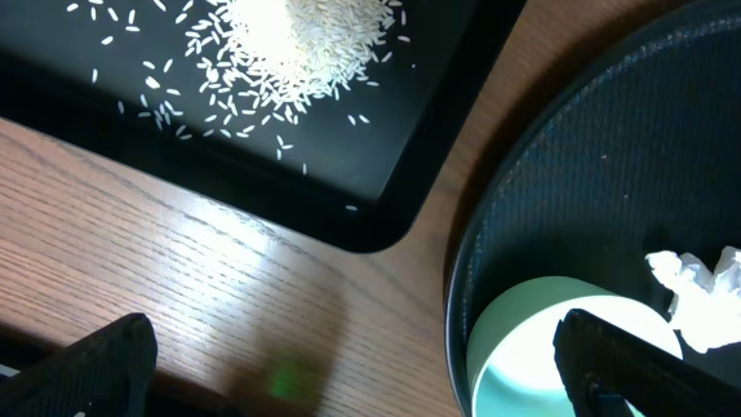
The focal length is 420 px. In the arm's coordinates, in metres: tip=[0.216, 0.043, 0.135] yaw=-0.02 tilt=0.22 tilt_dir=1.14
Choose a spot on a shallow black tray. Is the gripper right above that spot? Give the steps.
Shallow black tray: pixel (25, 53)
Where the gripper would land: (332, 179)
Gap right in the image: about -0.151 m
Gap up in the image: about 0.067 m
Image right, in the arm's axes = (cos(yaw), sin(yaw)) = (cos(-0.02), sin(-0.02)) = (1.000, -0.020)
Image up, in the arm's axes = (-sin(yaw), cos(yaw)) = (0.020, 1.000)
Move = gap right * image right + gap up * image up = -0.151 * (1.000, -0.020) + 0.067 * (0.020, 1.000) = (-0.150, 0.070) m
Goal = tip + move = (0.216, 0.043) + (-0.150, 0.070) = (0.066, 0.113) m
Distance to move = sqrt((-0.150)^2 + 0.070^2) = 0.166 m
Lined up (within 0.02 m)? 0.166 >= 0.02, so no
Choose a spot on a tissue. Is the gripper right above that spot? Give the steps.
Tissue: pixel (719, 301)
Where the gripper would land: (332, 179)
Gap right in the image: about 0.232 m
Gap up in the image: about -0.073 m
Image right, in the arm's axes = (cos(yaw), sin(yaw)) = (cos(-0.02), sin(-0.02)) = (1.000, -0.020)
Image up, in the arm's axes = (-sin(yaw), cos(yaw)) = (0.020, 1.000)
Move = gap right * image right + gap up * image up = 0.232 * (1.000, -0.020) + (-0.073) * (0.020, 1.000) = (0.231, -0.078) m
Goal = tip + move = (0.216, 0.043) + (0.231, -0.078) = (0.447, -0.035) m
Distance to move = sqrt(0.231^2 + (-0.078)^2) = 0.244 m
Lined up (within 0.02 m)? 0.244 >= 0.02, so no
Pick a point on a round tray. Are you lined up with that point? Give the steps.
Round tray: pixel (630, 178)
Where the gripper would land: (332, 179)
Gap right in the image: about 0.177 m
Gap up in the image: about -0.001 m
Image right, in the arm's axes = (cos(yaw), sin(yaw)) = (cos(-0.02), sin(-0.02)) = (1.000, -0.020)
Image up, in the arm's axes = (-sin(yaw), cos(yaw)) = (0.020, 1.000)
Move = gap right * image right + gap up * image up = 0.177 * (1.000, -0.020) + (-0.001) * (0.020, 1.000) = (0.177, -0.005) m
Goal = tip + move = (0.216, 0.043) + (0.177, -0.005) = (0.393, 0.038) m
Distance to move = sqrt(0.177^2 + (-0.005)^2) = 0.177 m
Lined up (within 0.02 m)? 0.177 >= 0.02, so no
